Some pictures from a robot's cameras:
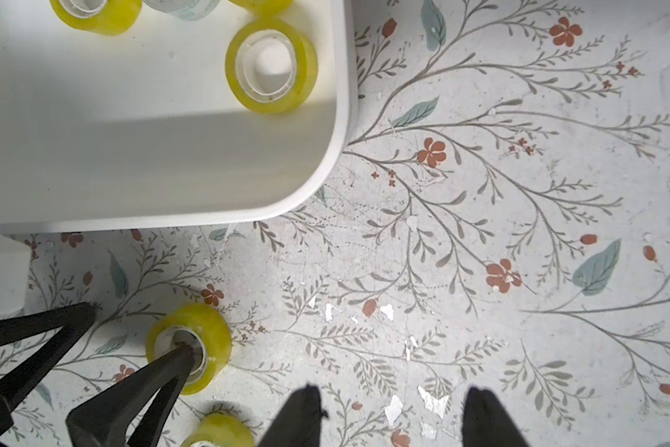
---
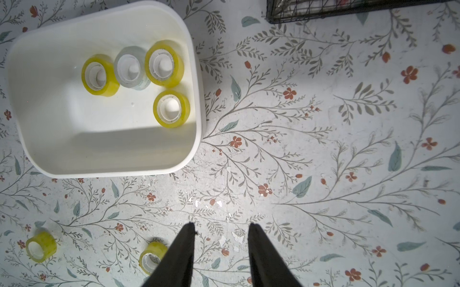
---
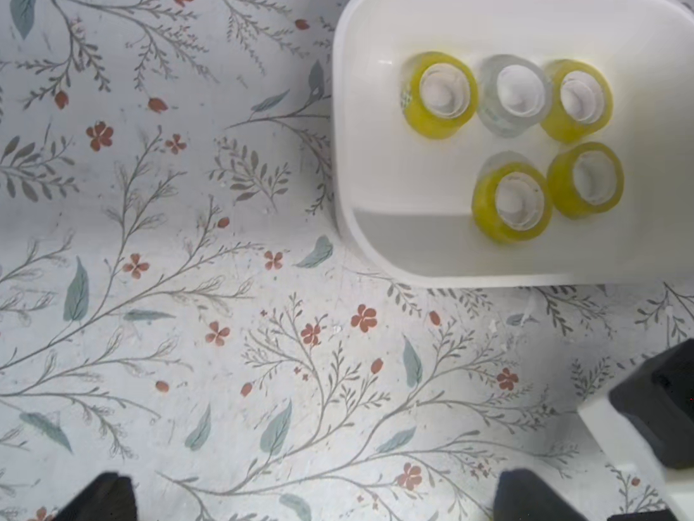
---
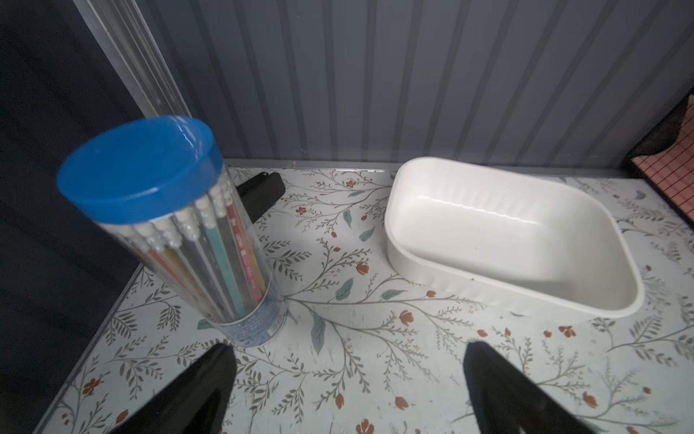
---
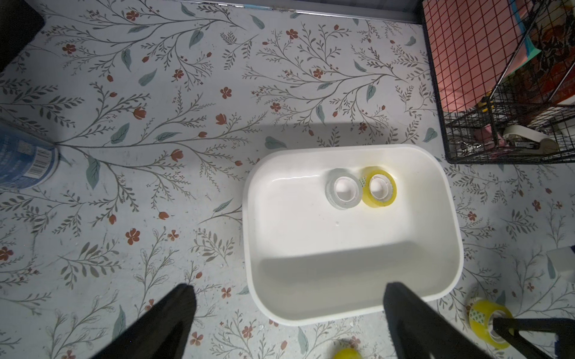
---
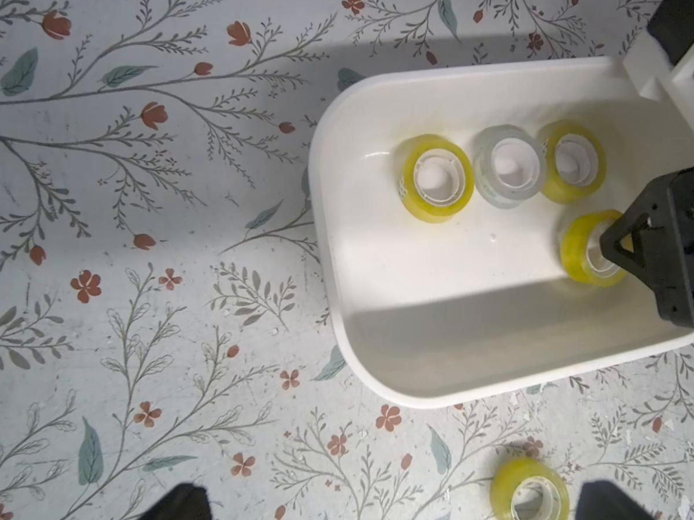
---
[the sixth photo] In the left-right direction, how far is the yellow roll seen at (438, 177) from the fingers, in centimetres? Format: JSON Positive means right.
{"right_cm": 3.4}
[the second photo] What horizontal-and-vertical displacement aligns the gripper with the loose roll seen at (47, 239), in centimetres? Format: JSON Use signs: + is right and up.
{"right_cm": -34.0, "up_cm": -20.9}
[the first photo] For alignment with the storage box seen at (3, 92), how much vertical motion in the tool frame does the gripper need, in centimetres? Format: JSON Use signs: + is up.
{"up_cm": 0.9}
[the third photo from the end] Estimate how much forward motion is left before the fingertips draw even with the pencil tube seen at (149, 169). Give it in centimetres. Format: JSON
{"result_cm": 4.7}
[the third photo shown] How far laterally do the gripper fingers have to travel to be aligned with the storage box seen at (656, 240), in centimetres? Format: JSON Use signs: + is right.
{"right_cm": 23.2}
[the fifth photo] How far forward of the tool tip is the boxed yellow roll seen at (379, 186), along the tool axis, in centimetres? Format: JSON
{"result_cm": 19.3}
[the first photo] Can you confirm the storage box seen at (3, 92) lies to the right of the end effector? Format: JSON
{"result": false}
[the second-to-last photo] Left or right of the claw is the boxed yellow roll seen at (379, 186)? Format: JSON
{"result": "right"}
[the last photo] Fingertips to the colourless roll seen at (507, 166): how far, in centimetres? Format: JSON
{"result_cm": 24.0}
